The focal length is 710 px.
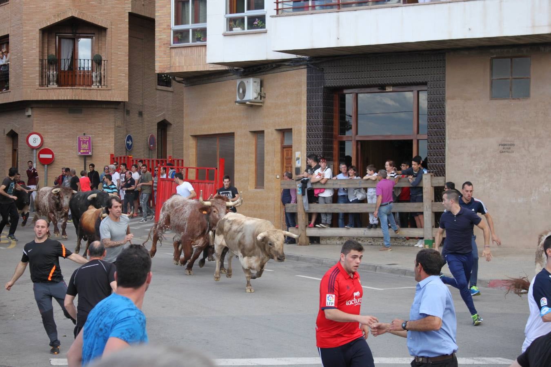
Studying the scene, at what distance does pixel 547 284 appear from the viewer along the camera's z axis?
5.84m

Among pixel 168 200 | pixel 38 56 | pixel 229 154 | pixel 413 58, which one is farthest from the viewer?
pixel 38 56

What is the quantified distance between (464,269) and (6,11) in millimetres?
30602

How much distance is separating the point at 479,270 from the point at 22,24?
86.5ft

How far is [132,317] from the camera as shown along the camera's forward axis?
4047 millimetres

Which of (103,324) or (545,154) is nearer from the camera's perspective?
(103,324)

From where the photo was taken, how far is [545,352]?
196 inches

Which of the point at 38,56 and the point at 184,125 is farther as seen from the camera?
the point at 38,56

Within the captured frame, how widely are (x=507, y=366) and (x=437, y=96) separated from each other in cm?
1144

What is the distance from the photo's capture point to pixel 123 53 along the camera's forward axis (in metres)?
33.1

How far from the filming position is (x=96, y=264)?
750 centimetres

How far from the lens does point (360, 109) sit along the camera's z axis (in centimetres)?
2020

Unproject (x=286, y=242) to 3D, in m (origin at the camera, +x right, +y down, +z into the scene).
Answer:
(0.31, 1.63, 19.66)

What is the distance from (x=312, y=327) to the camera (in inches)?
382

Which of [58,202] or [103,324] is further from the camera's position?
[58,202]

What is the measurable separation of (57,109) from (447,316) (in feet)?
99.9

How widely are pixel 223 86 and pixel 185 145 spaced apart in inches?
117

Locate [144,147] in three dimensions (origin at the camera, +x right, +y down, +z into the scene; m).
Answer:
(-6.47, -1.77, 35.25)

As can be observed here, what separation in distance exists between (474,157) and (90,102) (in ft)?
68.1

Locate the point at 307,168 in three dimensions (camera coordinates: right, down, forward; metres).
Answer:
(0.88, -0.40, 19.25)

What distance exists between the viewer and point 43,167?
110 ft

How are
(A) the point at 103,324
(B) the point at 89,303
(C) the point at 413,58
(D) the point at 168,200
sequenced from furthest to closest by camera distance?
(C) the point at 413,58
(D) the point at 168,200
(B) the point at 89,303
(A) the point at 103,324

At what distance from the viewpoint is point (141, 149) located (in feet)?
115
